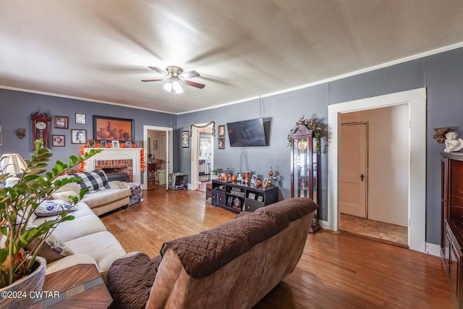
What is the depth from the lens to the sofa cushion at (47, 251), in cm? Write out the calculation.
Opposite edges: (26, 247), (72, 254)
Actual size parallel to the image plane ≈ 36.7 cm
Size in pixels = √((72 − 26)² + (254 − 247)²) = 47 px
Focal length ≈ 200 px
Depth = focal length × actual size ÷ size in pixels = 200 × 36.7 ÷ 47 = 156.2 cm
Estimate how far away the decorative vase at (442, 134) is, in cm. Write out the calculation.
Opposite edges: (433, 130), (450, 130)
Actual size parallel to the image plane ≈ 20.5 cm
Size in pixels = 450 − 433 = 17 px
Depth = focal length × actual size ÷ size in pixels = 200 × 20.5 ÷ 17 = 241.2 cm
